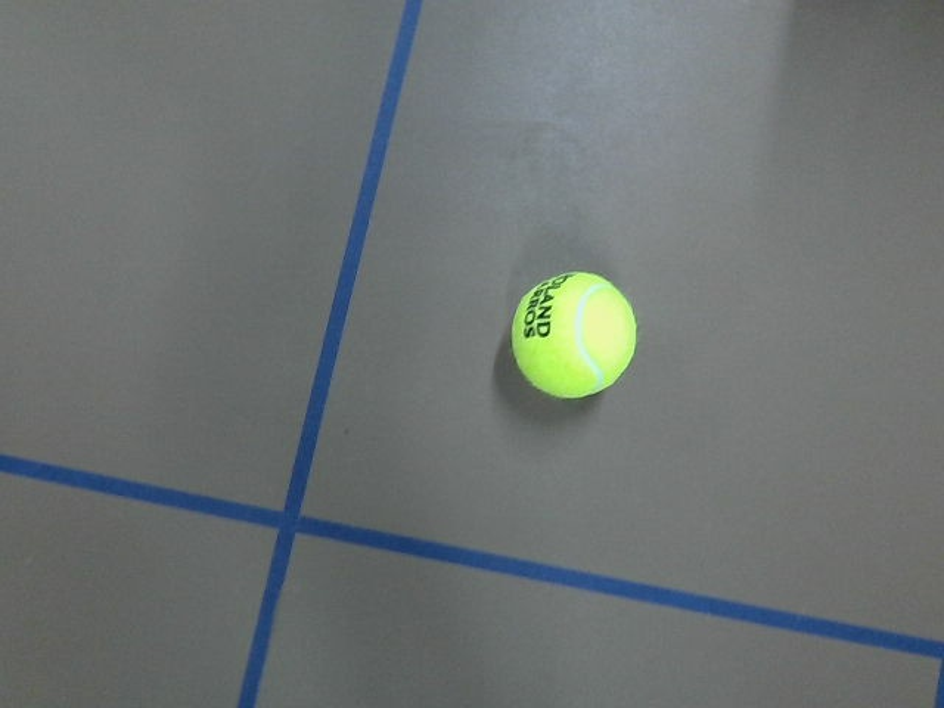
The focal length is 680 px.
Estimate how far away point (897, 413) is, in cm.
40.7
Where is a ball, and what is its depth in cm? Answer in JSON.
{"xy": [575, 323], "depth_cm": 34.4}
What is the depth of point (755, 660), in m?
0.397
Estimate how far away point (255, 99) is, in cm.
41.0
